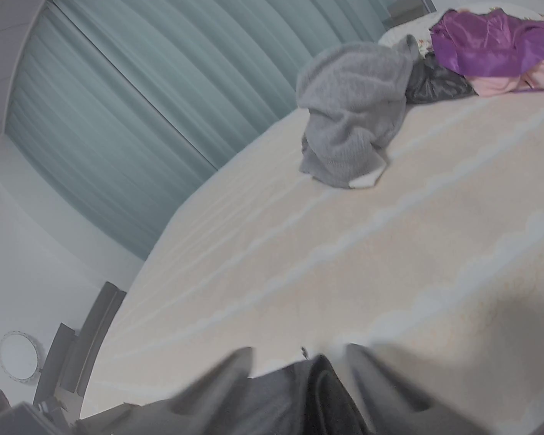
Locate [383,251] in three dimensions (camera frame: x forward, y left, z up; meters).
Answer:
(0.121, -0.076, -0.022)

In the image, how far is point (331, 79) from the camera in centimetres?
20.8

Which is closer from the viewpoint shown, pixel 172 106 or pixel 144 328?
pixel 144 328

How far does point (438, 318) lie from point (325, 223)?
0.414 ft

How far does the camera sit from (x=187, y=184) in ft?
5.231

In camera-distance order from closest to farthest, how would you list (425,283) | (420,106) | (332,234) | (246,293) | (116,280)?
(425,283), (332,234), (246,293), (420,106), (116,280)

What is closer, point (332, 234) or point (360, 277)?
point (360, 277)

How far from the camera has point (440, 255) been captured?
0.299ft

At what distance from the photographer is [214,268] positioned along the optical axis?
0.946ft

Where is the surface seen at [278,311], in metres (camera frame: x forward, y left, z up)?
(0.148, -0.004, -0.075)

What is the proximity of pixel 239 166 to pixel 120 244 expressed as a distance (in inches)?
86.17

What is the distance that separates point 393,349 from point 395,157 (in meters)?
0.183

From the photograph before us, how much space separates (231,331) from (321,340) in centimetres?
9.7

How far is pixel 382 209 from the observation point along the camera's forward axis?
14.8cm

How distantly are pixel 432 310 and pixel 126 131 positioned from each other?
1.886 m

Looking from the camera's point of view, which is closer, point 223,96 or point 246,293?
point 246,293

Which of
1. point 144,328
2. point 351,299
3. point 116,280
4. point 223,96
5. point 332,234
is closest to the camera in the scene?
point 351,299

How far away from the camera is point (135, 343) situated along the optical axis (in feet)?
1.098

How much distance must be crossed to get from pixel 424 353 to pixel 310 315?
0.077 m

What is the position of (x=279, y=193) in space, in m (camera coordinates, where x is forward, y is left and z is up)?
(0.307, -0.011, 0.036)

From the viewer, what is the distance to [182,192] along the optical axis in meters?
1.639

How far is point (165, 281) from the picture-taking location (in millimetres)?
434

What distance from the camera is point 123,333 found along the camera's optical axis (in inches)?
17.85
